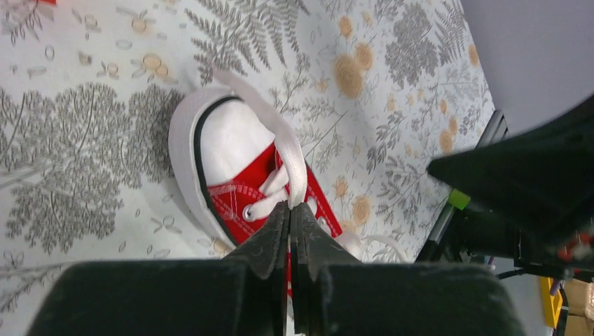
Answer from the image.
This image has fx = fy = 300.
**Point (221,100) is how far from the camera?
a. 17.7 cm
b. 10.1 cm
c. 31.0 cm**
a

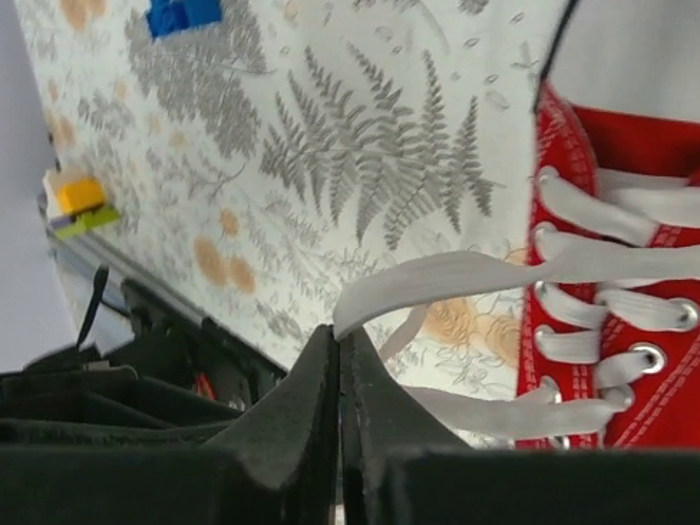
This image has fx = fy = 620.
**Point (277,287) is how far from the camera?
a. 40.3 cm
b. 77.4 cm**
a

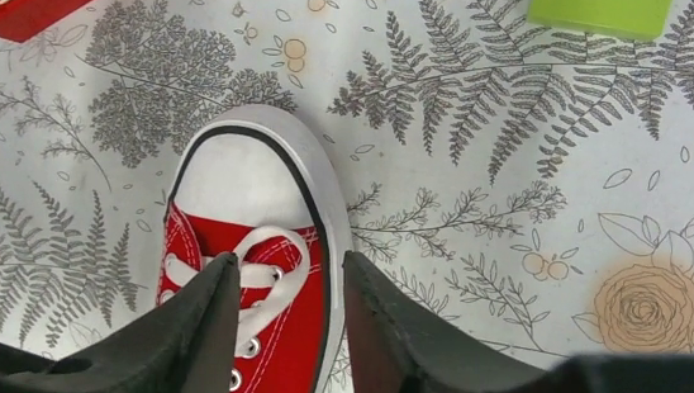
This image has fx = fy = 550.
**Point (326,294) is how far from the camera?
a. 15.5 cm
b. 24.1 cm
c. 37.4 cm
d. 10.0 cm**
b

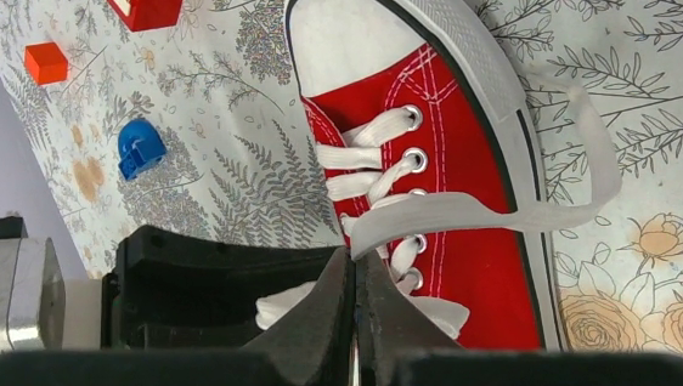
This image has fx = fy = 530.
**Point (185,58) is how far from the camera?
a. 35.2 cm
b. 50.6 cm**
a

